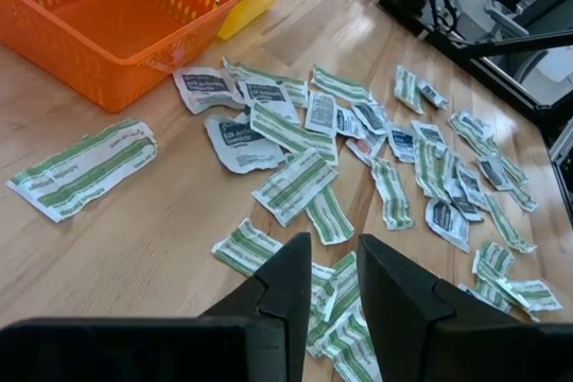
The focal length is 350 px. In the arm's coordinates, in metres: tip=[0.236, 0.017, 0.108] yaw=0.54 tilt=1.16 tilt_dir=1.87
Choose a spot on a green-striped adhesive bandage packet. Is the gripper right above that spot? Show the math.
Green-striped adhesive bandage packet: at (74, 176)
Where the gripper would land: (220, 355)
Offset right in the picture ≈ -0.104 m
Offset up in the picture ≈ 0.082 m
Picture right, in the arm's axes = (cos(yaw), sin(yaw)) = (cos(0.54), sin(0.54)) = (0.858, 0.514)
Picture up, in the arm's axes = (-sin(yaw), cos(yaw)) = (-0.514, 0.858)
Move = offset right × picture right + offset up × picture up = -0.104 × (0.858, 0.514) + 0.082 × (-0.514, 0.858) = (-0.131, 0.017) m
Goal = tip + move = (0.236, 0.017) + (-0.131, 0.017) = (0.105, 0.034) m
Length of the move = √((-0.131)² + 0.017²) = 0.132 m
Lined up (within 0.02 m)? 0.132 ≥ 0.02, so no
